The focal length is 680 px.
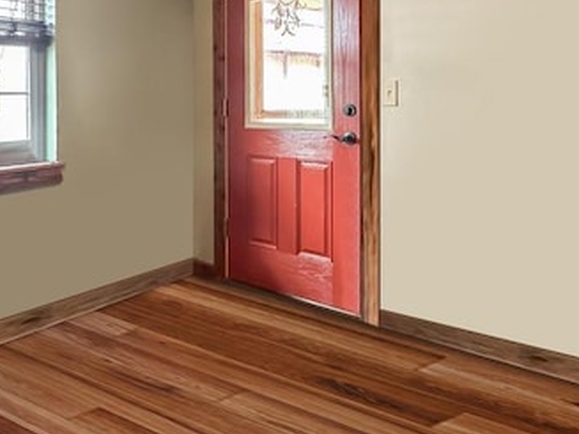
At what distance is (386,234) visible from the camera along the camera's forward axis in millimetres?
3244

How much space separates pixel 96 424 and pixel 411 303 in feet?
5.01

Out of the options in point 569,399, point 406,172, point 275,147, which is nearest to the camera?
point 569,399

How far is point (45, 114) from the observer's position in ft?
10.6

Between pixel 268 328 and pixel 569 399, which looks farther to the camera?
pixel 268 328

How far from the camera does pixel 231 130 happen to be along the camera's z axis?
390cm

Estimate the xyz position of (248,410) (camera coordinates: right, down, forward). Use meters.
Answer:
(-0.15, 0.67, 2.44)

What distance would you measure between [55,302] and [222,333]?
85 cm

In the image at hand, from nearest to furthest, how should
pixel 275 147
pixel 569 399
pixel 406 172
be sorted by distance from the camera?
pixel 569 399
pixel 406 172
pixel 275 147

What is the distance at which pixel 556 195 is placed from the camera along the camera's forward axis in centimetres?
271

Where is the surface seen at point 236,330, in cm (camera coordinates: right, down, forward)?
(-25, 53, 325)

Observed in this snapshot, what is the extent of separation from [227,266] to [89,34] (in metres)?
1.54

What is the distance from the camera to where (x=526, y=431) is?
232 centimetres

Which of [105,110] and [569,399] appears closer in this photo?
[569,399]

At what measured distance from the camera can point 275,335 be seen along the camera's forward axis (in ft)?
10.5

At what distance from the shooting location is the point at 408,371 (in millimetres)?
2805

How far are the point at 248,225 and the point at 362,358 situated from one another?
1.23 metres

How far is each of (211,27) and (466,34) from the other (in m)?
1.62

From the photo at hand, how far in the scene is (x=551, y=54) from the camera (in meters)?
2.64

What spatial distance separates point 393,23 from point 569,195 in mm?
1086

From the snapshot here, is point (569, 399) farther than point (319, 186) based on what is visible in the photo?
No

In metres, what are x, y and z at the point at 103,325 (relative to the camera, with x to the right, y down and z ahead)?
(-0.90, 0.52, 3.29)

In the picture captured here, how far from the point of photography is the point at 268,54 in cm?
365
